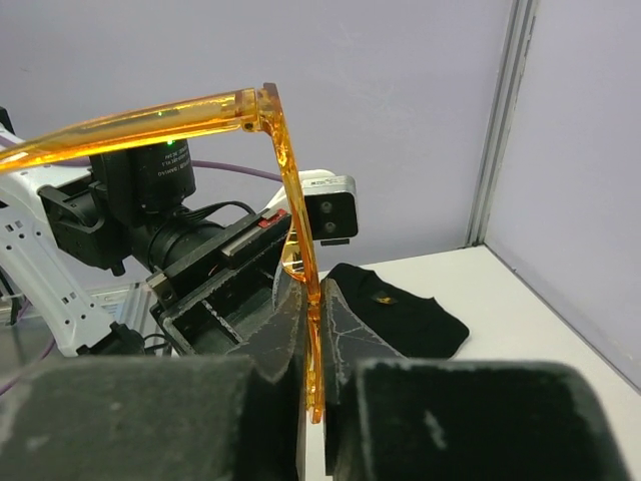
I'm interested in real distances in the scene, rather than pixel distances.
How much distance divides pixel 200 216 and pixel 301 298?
0.189m

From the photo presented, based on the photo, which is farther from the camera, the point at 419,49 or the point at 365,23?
the point at 419,49

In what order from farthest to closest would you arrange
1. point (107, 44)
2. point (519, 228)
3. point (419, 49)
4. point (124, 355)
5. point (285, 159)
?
point (519, 228) → point (419, 49) → point (107, 44) → point (124, 355) → point (285, 159)

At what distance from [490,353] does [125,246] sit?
594mm

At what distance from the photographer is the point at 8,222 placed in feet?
1.445

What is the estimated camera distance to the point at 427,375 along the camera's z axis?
0.034 m

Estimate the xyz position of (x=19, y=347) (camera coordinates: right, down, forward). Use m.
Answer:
(-0.549, 0.192, 0.706)

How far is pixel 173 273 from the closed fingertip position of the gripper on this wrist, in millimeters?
106

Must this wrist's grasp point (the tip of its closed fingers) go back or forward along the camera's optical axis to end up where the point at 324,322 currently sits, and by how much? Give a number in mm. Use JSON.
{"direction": "back", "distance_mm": 48}

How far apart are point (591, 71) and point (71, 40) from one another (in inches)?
31.99

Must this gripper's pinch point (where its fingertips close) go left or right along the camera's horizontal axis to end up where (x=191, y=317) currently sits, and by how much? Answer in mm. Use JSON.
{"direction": "left", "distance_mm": 69}

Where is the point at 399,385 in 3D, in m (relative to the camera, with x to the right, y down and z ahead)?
(0.007, 0.012, 0.033)

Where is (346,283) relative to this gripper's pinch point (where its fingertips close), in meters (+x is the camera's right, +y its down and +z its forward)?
(0.053, 0.066, 0.637)

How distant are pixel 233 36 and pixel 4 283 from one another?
640mm

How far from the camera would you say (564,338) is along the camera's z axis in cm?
68.0

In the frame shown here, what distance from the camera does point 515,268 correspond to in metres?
0.857

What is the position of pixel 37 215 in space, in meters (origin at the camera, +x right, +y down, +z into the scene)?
(-0.238, -0.022, 0.326)

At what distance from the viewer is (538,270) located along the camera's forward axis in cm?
78.9

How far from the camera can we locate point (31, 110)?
0.636 metres

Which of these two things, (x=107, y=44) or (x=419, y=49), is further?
(x=419, y=49)

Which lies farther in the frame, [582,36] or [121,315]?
[121,315]

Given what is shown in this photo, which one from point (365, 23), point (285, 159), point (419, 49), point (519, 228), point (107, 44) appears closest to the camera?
point (285, 159)

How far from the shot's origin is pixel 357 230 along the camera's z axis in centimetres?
29.1

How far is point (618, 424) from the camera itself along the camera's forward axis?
0.544 metres

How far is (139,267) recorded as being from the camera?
830mm

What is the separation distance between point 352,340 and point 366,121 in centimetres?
73.4

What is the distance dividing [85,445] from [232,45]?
0.719 meters
